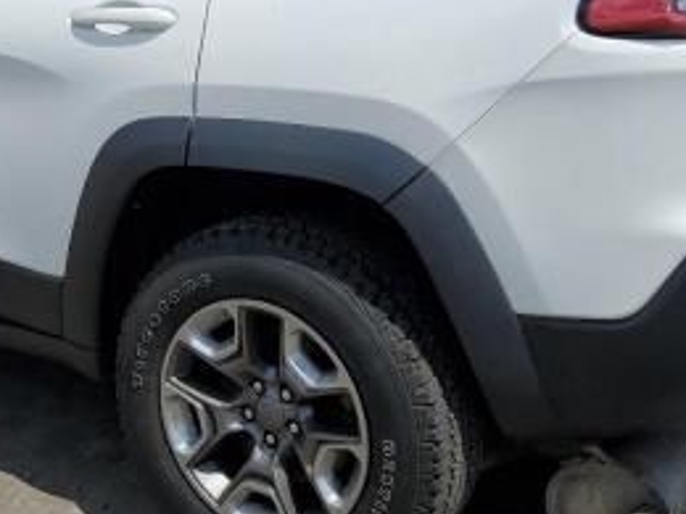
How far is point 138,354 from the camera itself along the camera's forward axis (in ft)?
10.4

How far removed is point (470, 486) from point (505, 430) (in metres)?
0.18

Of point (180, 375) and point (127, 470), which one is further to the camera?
point (127, 470)

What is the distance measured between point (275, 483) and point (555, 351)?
72 cm

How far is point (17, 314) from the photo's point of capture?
3429 millimetres

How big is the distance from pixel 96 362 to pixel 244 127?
0.81m

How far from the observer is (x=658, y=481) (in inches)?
114

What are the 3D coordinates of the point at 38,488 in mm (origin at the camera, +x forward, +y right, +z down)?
(3641, -791, 604)

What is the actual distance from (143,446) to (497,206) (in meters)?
1.06

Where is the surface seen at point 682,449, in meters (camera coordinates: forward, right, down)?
(2.97, 0.68, 0.38)

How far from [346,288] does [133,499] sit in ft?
3.46

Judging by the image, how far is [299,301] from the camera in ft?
9.53

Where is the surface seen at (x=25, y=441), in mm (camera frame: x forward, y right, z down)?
(3916, -890, 519)

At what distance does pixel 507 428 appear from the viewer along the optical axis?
112 inches

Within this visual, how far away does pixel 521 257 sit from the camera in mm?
2710

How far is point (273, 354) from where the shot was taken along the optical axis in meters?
3.07

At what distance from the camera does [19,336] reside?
3.47 meters

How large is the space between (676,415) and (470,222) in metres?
0.53

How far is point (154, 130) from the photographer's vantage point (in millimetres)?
3020

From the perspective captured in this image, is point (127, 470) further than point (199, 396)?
Yes
